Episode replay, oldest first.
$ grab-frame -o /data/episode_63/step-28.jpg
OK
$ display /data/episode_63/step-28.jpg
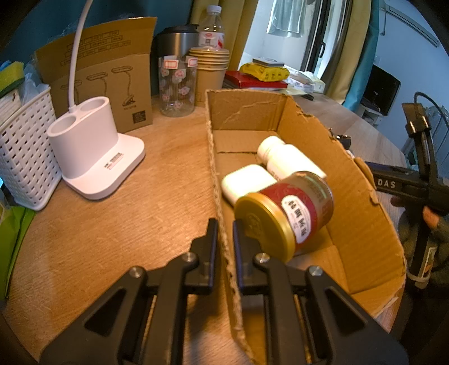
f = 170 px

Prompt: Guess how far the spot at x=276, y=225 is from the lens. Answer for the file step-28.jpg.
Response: 3.6 inches

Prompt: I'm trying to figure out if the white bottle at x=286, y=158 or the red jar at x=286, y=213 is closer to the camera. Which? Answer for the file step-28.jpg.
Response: the red jar

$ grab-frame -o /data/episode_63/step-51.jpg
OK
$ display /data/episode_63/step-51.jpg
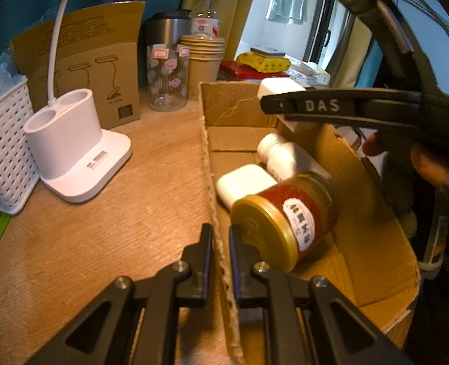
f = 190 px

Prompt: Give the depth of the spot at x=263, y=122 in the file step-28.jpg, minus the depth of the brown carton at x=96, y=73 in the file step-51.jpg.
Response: 3.4 inches

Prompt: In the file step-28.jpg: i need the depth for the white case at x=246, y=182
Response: 6.1 inches

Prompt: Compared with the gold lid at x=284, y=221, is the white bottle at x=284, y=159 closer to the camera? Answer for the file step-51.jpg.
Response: no

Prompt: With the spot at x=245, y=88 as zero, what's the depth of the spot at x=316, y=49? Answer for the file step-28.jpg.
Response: 14.5 inches

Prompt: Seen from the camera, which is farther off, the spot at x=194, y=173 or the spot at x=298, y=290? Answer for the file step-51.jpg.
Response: the spot at x=194, y=173

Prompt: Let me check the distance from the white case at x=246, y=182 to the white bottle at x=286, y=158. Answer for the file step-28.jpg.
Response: 1.8 inches

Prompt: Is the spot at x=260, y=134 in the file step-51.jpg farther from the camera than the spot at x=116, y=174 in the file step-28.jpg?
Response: yes

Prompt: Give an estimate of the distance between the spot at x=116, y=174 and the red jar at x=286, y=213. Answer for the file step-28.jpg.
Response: 6.5 inches

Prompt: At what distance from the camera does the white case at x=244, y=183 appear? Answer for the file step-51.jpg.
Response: 6.1 inches

